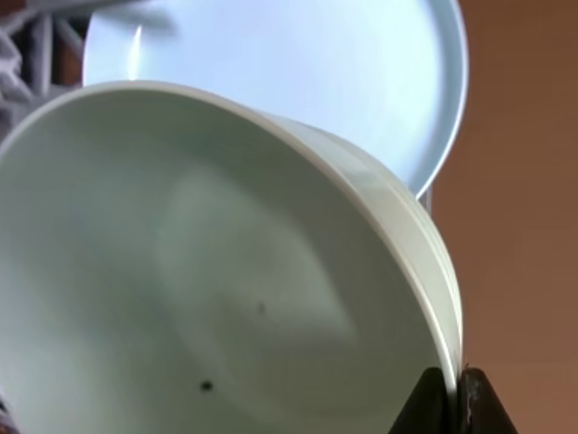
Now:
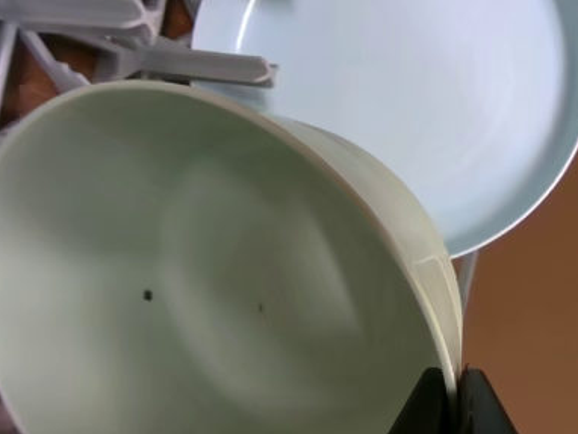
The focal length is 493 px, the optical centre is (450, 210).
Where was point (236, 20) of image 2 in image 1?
[124, 54]
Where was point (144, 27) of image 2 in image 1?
[4, 76]
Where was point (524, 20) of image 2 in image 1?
[394, 8]
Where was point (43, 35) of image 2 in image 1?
out of view
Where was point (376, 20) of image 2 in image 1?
[259, 34]
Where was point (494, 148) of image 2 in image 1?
[389, 133]
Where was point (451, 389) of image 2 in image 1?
on the gripper
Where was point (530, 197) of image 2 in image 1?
[426, 171]
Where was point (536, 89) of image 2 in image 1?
[417, 71]
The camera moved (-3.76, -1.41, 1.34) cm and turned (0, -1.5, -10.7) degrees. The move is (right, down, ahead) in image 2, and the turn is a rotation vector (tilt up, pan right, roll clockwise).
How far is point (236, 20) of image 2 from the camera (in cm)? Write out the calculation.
Match in image 1: (124, 54)
Lens distortion: small
With the camera's turn undone = (124, 54) rotated by (0, 1.5, 10.7) degrees = (176, 1)
Shift in x = 176 - 236 = -60 px
Pixels from centre = 176 - 450 = -274 px
Depth = (focal length * move right - pixels from centre * move ahead) / shift = (493 * (-3.76) - (-274) * 1.34) / (-60) = (-1853.68 - (-367.16)) / (-60) = -1486.52 / (-60) = 24.8 cm
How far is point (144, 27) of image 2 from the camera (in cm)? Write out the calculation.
Match in image 1: (4, 76)
Lens distortion: too large to triangulate
Depth by eye ~ 15.1 cm
